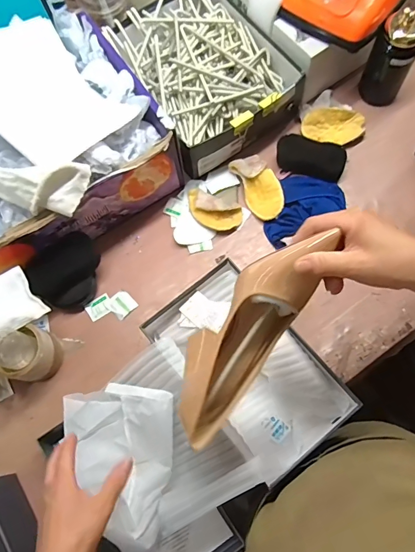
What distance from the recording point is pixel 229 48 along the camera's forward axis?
788mm

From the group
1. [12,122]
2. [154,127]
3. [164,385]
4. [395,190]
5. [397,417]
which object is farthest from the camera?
[397,417]

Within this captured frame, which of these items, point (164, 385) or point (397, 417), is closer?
point (164, 385)

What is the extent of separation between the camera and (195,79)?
74.4 centimetres

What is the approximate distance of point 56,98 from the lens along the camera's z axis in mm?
656

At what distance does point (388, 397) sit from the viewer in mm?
983

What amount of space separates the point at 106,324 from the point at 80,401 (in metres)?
0.147

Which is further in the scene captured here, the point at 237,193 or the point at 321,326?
the point at 237,193

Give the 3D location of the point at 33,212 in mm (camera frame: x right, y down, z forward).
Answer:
(-252, -89, 588)

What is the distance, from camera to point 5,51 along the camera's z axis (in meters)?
0.648

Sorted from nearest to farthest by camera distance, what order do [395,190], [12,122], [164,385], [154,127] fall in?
[164,385] < [12,122] < [154,127] < [395,190]

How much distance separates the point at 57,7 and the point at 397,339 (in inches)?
30.61

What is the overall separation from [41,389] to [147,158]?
1.384 feet

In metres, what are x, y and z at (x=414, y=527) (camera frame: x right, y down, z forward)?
(0.140, 0.169, 0.238)

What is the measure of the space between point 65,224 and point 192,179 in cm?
24.9

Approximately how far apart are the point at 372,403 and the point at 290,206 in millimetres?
640

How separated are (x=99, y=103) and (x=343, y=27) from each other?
423 millimetres

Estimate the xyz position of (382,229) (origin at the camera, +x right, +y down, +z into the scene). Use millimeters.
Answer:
(154, -40, 342)

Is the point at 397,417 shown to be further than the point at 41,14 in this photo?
Yes

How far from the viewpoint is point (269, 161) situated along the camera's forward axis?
2.531 feet

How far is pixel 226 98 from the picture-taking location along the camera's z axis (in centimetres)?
72.3

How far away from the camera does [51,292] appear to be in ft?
2.215

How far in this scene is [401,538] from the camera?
0.236 m
